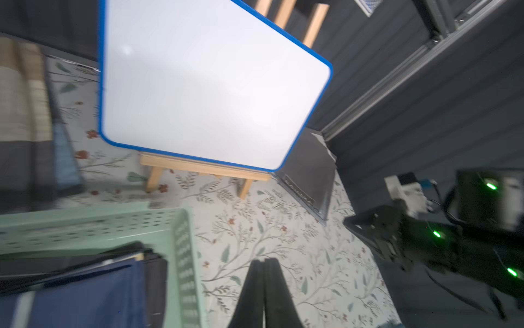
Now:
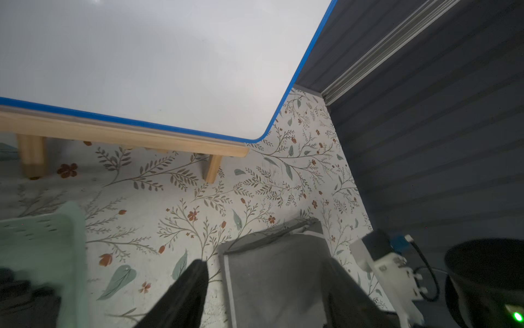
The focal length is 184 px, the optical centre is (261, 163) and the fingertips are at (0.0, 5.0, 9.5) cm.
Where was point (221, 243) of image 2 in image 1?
[250, 241]
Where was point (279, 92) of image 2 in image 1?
[291, 136]
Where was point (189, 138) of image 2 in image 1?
[236, 169]
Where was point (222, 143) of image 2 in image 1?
[254, 172]
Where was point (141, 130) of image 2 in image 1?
[213, 165]
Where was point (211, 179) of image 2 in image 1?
[243, 197]
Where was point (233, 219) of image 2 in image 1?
[257, 226]
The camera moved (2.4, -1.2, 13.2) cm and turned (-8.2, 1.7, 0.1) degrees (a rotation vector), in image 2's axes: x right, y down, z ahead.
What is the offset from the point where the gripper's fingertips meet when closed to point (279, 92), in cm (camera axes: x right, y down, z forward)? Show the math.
Match in image 1: (291, 136)
Lens distortion: small, but non-square pixels can throw off triangulation
Depth by eye ≈ 21.8 cm
Right of the camera ≈ 2.2 cm
Down from the camera ≈ -7.9 cm
From the fingertips = (right, down, depth) − fingertips = (2.2, -7.9, 21.8) − (0.0, 5.0, 9.5) = (2.2, -12.9, 12.3) cm
Between the fingers? no
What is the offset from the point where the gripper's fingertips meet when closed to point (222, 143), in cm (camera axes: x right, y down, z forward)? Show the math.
Match in image 1: (254, 172)
Lens distortion: small, but non-square pixels can throw off triangulation
Depth by eye ≈ 21.8 cm
Right of the camera ≈ -4.7 cm
Down from the camera ≈ -2.2 cm
From the fingertips = (right, down, depth) − fingertips = (-4.7, -2.2, 21.8) − (0.0, 5.0, 9.5) = (-4.7, -7.2, 12.3) cm
Between the fingers? no
